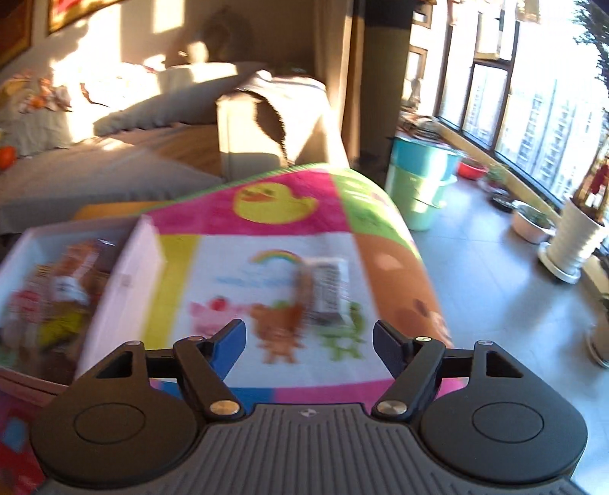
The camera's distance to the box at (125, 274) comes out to 203 mm.
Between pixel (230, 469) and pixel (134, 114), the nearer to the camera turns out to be pixel (230, 469).
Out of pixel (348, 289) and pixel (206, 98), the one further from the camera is pixel (206, 98).
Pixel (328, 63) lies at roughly 812 mm from the camera.
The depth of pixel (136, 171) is 685 mm.
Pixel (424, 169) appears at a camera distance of 1138 mm.
